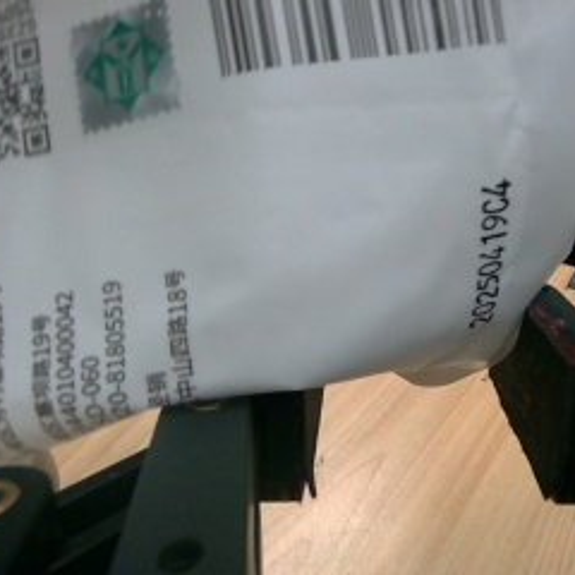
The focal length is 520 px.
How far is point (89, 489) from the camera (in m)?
0.06
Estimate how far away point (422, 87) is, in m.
0.06
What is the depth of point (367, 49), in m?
0.06
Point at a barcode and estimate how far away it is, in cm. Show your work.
Pixel: (255, 41)
Edges: (216, 38), (504, 38)
Apparent size = 504 − 216 = 288 px
Physical size ≈ 3.3 cm
Distance from the camera = focal length × physical size / apparent size = 520 × 3.3 / 288 = 6.0 cm
